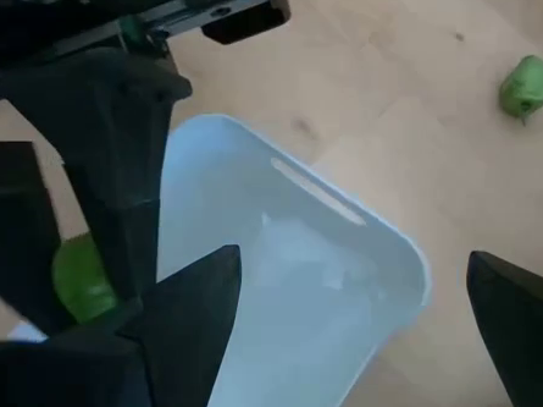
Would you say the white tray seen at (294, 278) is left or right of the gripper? left
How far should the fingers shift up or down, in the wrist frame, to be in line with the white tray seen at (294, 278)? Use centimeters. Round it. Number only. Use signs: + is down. 8
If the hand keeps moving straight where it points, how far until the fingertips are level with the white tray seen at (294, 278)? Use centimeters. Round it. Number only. 12
